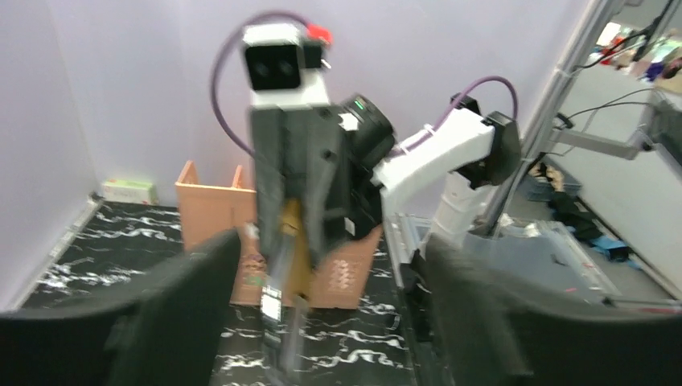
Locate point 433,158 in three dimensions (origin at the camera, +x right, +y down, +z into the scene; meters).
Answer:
(0.117, -0.045, 0.413)

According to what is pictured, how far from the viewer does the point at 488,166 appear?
482 mm

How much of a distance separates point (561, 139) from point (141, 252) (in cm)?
99.0

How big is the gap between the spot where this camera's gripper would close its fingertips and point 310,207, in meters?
0.065

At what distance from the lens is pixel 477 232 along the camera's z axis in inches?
38.17

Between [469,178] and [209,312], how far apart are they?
469 mm

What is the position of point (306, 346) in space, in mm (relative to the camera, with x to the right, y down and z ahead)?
(-52, 273, 629)

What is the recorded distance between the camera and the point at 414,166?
407mm

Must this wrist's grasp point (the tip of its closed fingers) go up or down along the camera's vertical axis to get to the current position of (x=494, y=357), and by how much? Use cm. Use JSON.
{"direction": "down", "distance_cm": 2.1}

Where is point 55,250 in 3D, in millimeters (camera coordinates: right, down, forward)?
(-583, 113, 716)

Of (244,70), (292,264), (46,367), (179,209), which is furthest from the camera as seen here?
(244,70)

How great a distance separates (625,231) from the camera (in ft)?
7.623

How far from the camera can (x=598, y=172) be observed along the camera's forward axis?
2.548m

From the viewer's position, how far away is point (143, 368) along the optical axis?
0.244 feet

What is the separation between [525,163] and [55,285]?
41.05 inches

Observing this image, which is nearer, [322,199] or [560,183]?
[322,199]

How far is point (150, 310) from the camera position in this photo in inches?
3.05

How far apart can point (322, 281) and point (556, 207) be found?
2.519 m

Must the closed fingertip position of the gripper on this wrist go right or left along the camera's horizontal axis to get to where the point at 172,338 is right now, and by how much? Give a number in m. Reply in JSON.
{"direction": "left", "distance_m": 0.039}

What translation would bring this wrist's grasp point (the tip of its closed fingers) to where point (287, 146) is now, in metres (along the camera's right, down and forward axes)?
(-0.031, -0.053, 0.101)

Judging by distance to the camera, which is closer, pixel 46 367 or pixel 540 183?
pixel 46 367

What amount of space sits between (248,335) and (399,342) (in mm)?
283

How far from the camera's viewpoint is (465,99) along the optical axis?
0.475 meters

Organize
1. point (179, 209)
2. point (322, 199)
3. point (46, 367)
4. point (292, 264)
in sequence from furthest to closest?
point (179, 209) > point (322, 199) > point (292, 264) > point (46, 367)

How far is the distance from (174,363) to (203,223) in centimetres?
49.4

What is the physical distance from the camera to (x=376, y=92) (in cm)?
77.3
